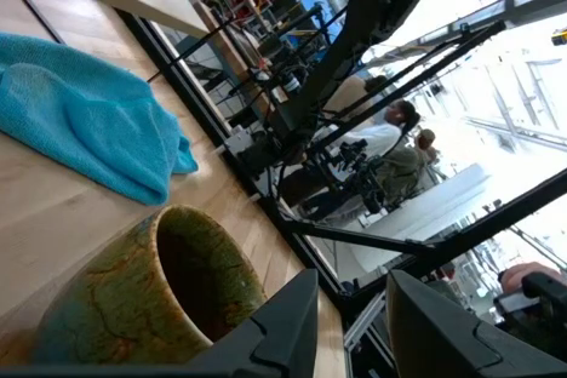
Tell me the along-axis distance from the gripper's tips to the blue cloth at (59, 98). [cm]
roughly 26.9 cm
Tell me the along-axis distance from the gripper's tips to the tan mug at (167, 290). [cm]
roughly 5.7 cm
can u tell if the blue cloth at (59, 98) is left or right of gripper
left
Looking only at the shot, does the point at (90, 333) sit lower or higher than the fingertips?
lower
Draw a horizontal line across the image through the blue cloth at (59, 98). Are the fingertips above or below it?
below
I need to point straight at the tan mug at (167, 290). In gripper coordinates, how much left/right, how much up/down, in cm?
left: 7.9 cm, down: 3.3 cm
